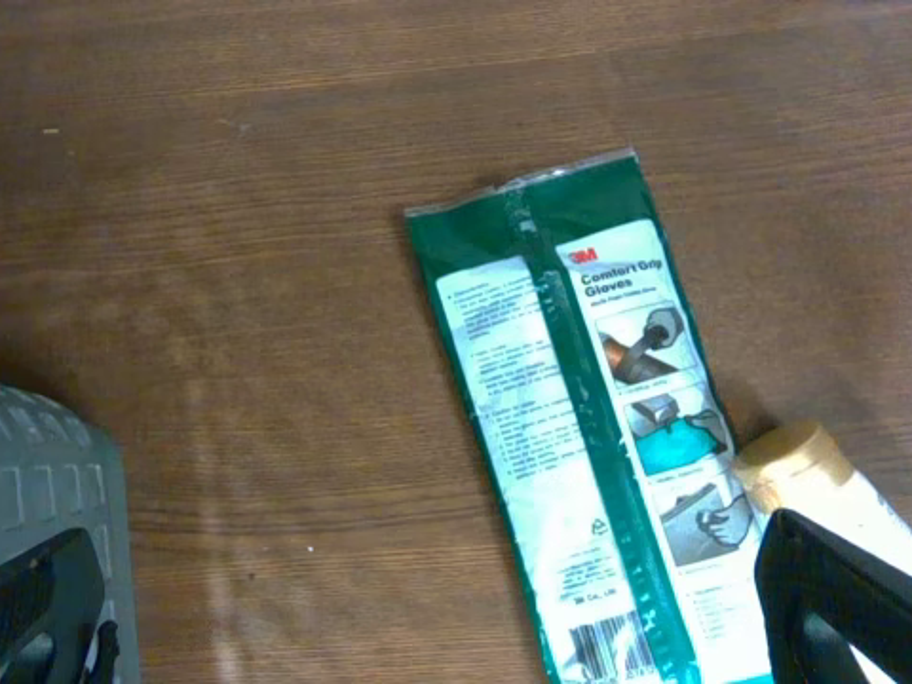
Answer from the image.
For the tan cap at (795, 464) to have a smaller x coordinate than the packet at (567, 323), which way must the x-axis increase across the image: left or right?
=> left
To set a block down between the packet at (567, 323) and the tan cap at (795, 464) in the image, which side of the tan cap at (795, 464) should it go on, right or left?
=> left
